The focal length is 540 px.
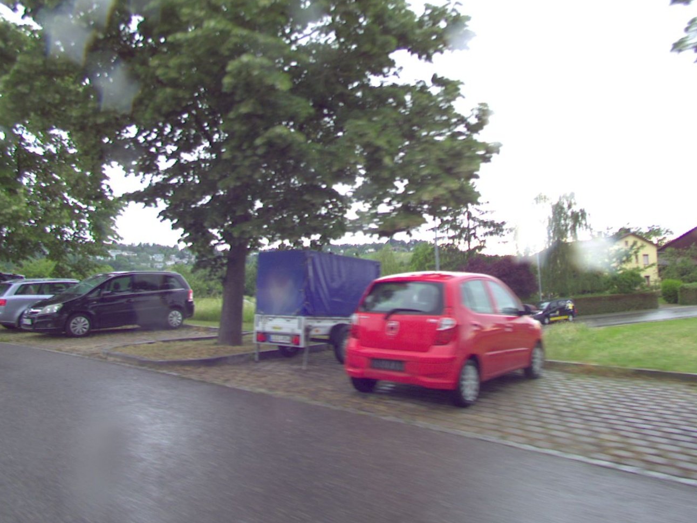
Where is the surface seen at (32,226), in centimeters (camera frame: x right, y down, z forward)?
(-1003, -108, 1682)

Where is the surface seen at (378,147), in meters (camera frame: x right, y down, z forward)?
(0.44, -1.64, 7.97)

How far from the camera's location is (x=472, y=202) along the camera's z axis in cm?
980

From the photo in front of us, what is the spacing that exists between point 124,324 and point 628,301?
49589mm

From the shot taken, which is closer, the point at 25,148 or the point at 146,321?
the point at 146,321

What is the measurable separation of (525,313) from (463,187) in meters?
1.92

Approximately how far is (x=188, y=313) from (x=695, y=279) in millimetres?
61856

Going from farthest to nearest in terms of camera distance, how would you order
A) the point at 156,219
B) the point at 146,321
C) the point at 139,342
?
the point at 146,321, the point at 139,342, the point at 156,219

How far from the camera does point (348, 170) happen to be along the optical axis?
26.4 ft

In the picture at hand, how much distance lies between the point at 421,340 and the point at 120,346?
814 cm

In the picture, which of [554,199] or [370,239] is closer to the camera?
[370,239]

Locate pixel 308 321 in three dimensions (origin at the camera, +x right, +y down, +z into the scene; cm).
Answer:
(-64, 93, 861)

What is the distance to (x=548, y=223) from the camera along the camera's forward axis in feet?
178

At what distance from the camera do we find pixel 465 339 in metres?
5.99

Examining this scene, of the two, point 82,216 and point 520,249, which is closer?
point 82,216

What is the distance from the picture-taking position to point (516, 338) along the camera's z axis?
7.14 meters

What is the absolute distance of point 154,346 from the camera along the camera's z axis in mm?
10877

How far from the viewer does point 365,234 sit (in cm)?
765

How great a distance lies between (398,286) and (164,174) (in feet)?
18.4

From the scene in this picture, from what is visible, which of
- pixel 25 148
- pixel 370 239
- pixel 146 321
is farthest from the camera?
pixel 25 148

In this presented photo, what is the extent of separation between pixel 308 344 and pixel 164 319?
776 cm

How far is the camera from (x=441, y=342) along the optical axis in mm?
5987

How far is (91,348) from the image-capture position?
11252mm
